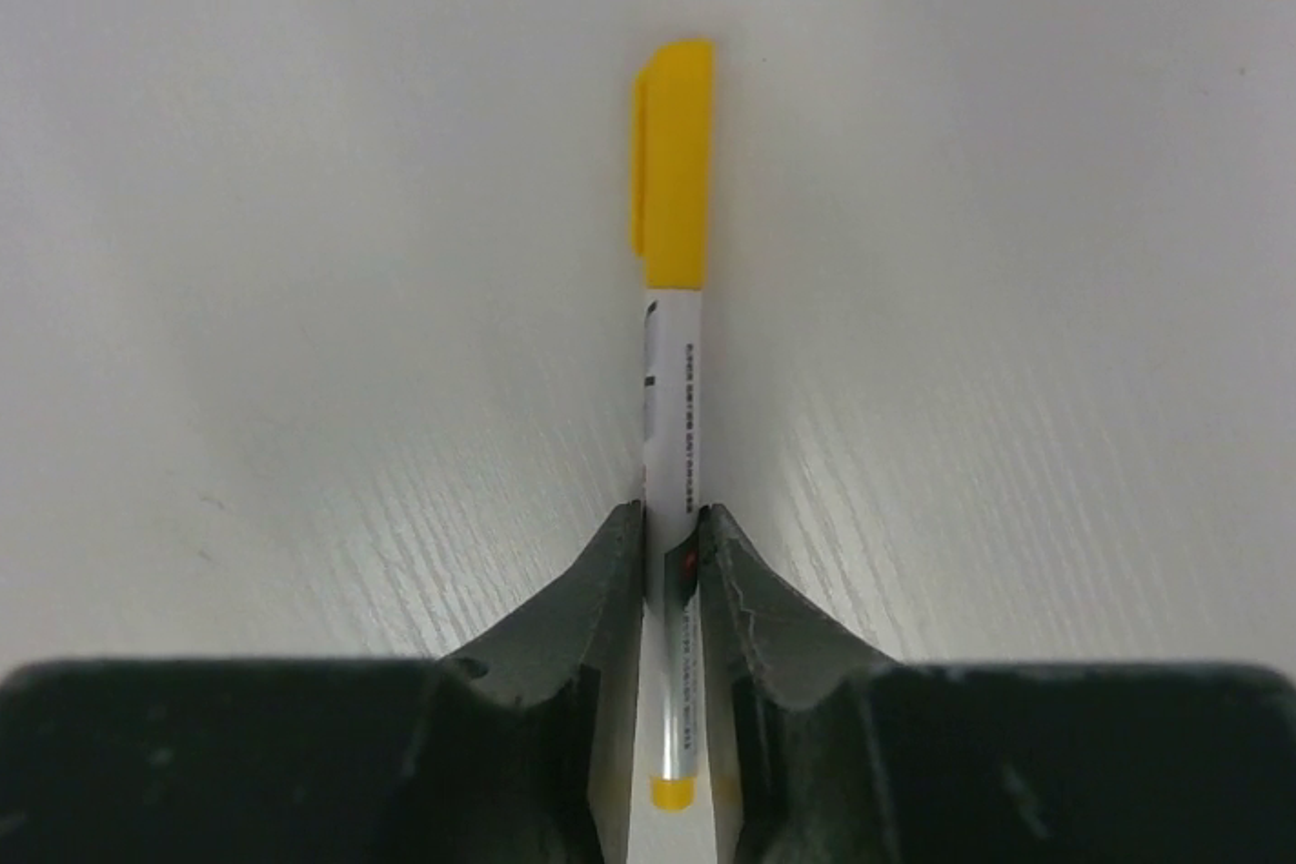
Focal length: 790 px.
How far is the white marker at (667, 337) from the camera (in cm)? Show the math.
Real size ≈ 14.2 cm
Edges: (659, 806), (673, 44)
Size in pixels = √((673 - 659)² + (806 - 44)²) = 762 px
Depth = focal length × real size / size in pixels = 790 × 14.2 / 762 = 14.7 cm
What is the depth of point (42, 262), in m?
0.147
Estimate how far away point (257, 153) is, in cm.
14.4
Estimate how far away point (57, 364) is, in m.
0.149
